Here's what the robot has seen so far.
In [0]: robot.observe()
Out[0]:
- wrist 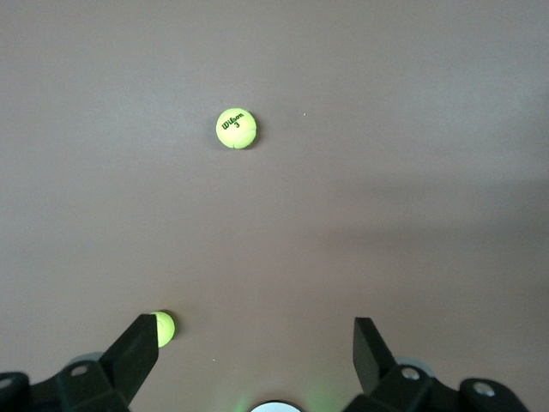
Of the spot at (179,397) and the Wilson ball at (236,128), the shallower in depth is the Wilson ball at (236,128).
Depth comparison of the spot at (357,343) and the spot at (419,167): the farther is the spot at (419,167).
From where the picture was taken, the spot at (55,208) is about 64.6 cm away.
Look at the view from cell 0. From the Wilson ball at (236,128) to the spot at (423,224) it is 38.9 cm.
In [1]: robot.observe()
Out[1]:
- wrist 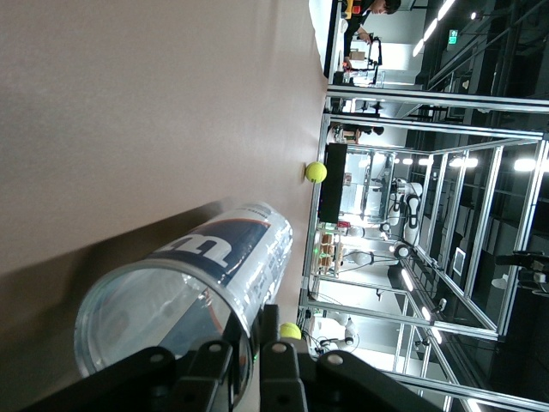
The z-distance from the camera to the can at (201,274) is 13.4 cm.
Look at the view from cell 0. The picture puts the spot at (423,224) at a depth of 62.8 cm.
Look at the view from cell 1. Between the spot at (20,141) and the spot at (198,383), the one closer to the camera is the spot at (198,383).
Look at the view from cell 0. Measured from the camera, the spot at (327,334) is 67.5 cm away.
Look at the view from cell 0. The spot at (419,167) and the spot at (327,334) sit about 37.3 cm from each other.
